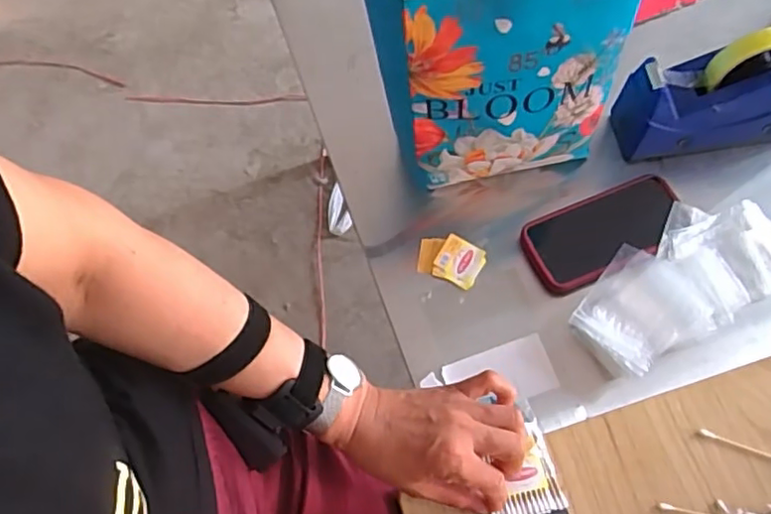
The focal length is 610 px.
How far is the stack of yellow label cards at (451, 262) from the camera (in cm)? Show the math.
Endpoints: (420, 245), (481, 271)
Real span ~ 7.2 cm
Apparent span = sqrt((481 - 420)**2 + (271 - 245)**2) = 66 px
Depth = focal length * real span / apparent span = 610 * 7.2 / 66 = 66.5 cm
